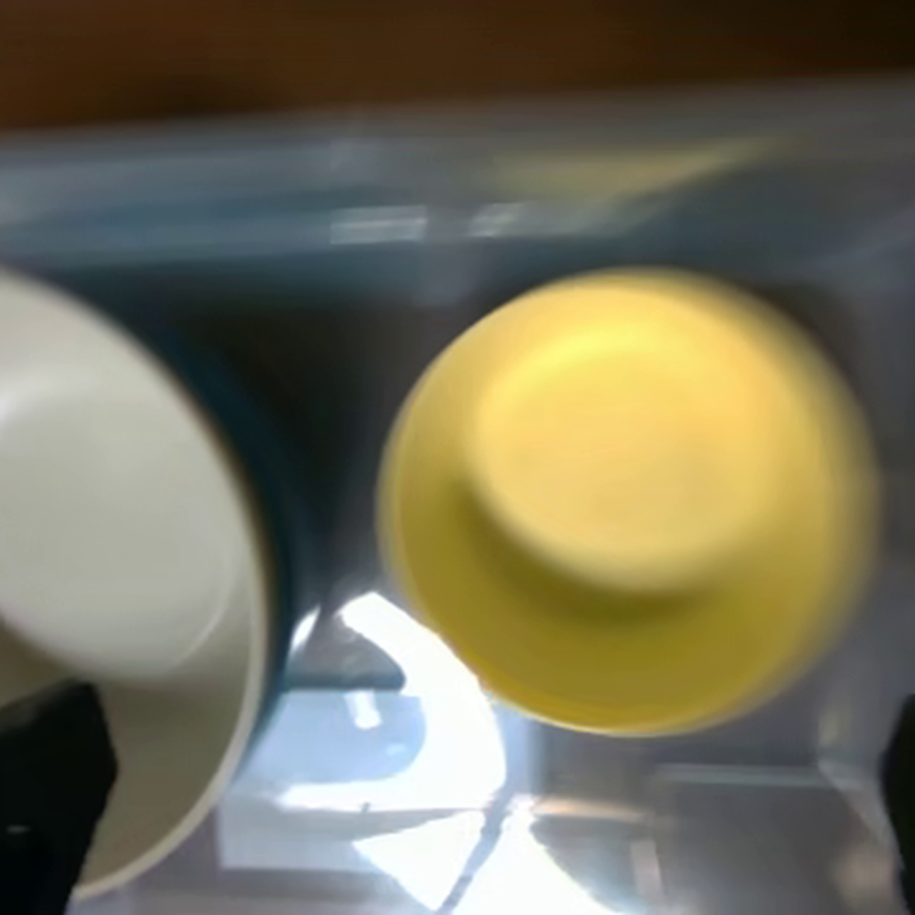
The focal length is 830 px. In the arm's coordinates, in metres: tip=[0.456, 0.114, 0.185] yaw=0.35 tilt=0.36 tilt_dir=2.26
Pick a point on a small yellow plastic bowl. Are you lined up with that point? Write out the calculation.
Small yellow plastic bowl: at (631, 494)
Going straight down, the gripper lands at: (553, 519)
Gap right in the image ~ 0.023 m
Gap up in the image ~ 0.009 m
Image right, in the arm's axes = (cos(yaw), sin(yaw)) = (cos(0.35), sin(0.35)) = (0.939, 0.343)
Image up, in the arm's axes = (-sin(yaw), cos(yaw)) = (-0.343, 0.939)
Move = gap right * image right + gap up * image up = 0.023 * (0.939, 0.343) + 0.009 * (-0.343, 0.939) = (0.019, 0.016) m
Target = tip + move = (0.456, 0.114) + (0.019, 0.016) = (0.475, 0.130) m
Distance to move = sqrt(0.019**2 + 0.016**2) = 0.025 m
Lined up (within 0.02 m)? 0.025 >= 0.02, so no
